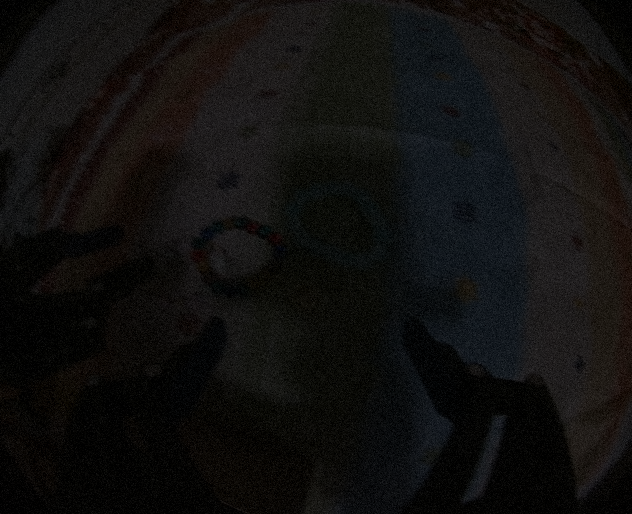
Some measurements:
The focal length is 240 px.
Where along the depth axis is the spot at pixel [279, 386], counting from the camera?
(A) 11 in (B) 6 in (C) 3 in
B
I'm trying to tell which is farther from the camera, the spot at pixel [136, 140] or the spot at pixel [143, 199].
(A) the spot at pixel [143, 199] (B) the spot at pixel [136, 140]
B
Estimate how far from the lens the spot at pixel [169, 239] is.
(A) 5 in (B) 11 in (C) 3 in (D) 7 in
D
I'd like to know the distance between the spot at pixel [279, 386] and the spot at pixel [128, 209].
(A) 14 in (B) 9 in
B
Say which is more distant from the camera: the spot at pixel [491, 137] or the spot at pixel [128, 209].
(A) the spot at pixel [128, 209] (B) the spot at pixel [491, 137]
A
